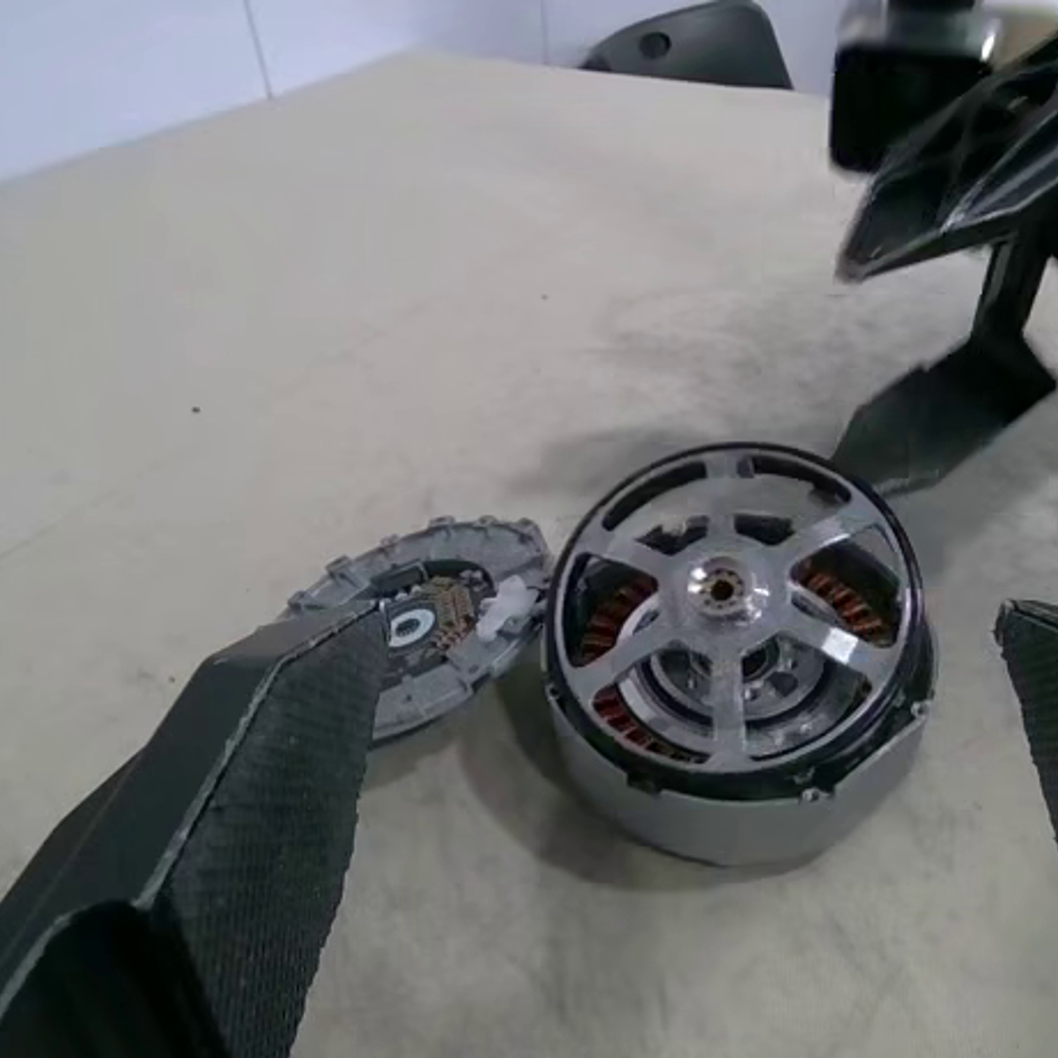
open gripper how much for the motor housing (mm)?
76
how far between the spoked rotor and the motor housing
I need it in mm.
46
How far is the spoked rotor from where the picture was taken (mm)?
183
